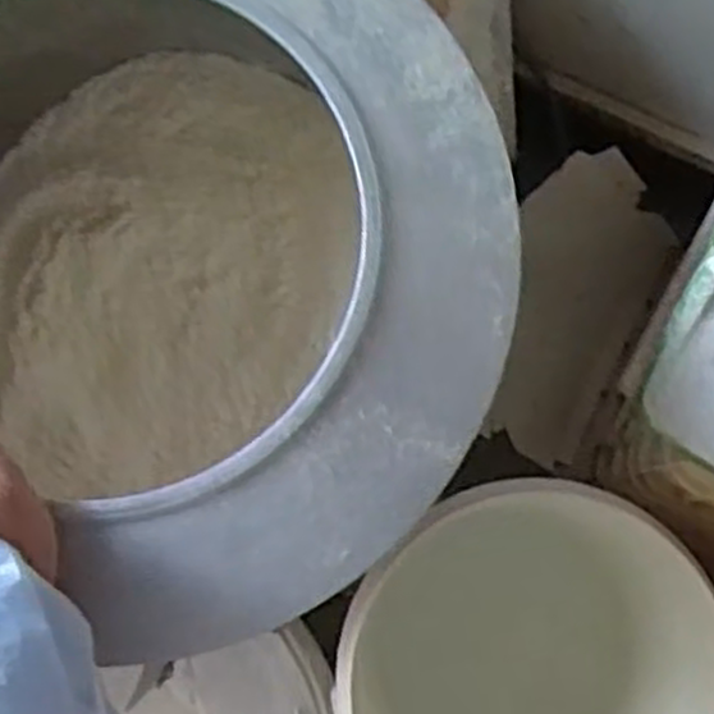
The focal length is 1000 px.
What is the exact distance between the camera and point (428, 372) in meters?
0.43

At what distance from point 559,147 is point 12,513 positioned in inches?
31.37

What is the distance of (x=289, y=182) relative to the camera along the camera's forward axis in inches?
24.98

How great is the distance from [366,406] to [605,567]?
0.66 metres

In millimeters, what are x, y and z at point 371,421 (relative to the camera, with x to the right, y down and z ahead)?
(7, 27, 422)

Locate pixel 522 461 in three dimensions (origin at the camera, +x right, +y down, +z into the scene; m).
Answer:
(0.182, 0.114, 1.082)

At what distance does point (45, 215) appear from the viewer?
0.65 m

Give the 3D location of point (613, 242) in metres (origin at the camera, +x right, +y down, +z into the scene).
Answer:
(0.295, -0.132, 1.137)

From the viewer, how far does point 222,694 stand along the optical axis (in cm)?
111.3

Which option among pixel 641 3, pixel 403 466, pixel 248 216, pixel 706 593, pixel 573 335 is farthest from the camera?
pixel 573 335

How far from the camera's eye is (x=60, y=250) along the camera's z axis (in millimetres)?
653

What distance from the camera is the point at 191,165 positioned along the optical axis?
25.58 inches

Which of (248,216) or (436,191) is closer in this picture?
(436,191)

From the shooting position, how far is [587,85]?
0.99 meters

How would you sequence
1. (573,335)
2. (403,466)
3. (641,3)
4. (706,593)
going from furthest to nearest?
(573,335)
(641,3)
(706,593)
(403,466)

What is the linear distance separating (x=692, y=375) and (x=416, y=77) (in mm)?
206

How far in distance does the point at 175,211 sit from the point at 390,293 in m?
0.27

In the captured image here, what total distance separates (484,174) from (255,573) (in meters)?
0.20

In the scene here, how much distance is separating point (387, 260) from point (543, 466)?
0.74 m

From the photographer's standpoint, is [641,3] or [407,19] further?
[641,3]

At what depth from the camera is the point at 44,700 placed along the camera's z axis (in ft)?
1.09

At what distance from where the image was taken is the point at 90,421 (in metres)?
0.64

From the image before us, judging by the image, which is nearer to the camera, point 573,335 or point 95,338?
point 95,338
